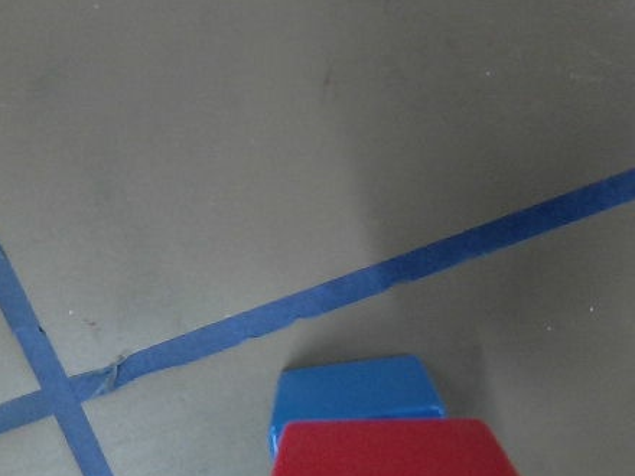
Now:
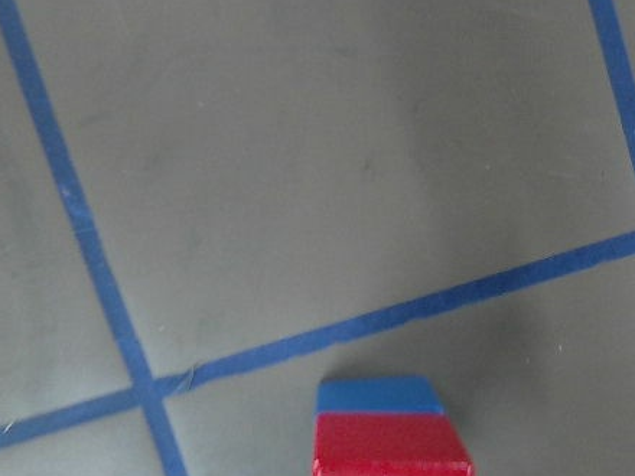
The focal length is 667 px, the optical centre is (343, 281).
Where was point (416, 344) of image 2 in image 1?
[404, 314]
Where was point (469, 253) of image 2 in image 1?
[469, 191]
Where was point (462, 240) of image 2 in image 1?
[458, 174]
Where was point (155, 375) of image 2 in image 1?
[68, 374]
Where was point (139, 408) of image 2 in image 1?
[52, 418]
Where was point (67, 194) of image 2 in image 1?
out of view
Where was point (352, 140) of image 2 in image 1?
[305, 46]
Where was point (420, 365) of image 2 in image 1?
[411, 341]
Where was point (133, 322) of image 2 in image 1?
[33, 306]
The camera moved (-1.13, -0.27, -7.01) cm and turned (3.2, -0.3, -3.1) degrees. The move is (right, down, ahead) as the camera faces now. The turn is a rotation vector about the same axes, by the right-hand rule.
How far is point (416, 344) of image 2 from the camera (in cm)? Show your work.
Match in image 1: (404, 314)
Lens distortion: small
Corrected for the turn = (404, 314) rotated by (-3.2, 0.3, 3.1) degrees = (405, 355)
Disparity in x = 405 - 416 = -11 px
Pixels from centre = 405 - 343 = 62 px
Depth = (focal length × move right - pixels from centre × move ahead) / disparity = (667 × (-1.13) - 62 × (-7.01)) / (-11) = (-753.71 - (-434.62)) / (-11) = -319.09 / (-11) = 29.0 cm
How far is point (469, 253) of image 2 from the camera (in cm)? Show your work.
Match in image 1: (469, 191)
Lens distortion: small
Corrected for the turn = (469, 191) rotated by (-3.2, 0.3, 3.1) degrees = (476, 236)
Disparity in y = 236 - 253 = -17 px
Pixels from centre = 236 - 281 = -45 px
Depth = (focal length × move down - pixels from centre × move ahead) / disparity = (667 × (-0.27) - (-45) × (-7.01)) / (-17) = (-180.09 - 315.45) / (-17) = -495.54 / (-17) = 29.1 cm
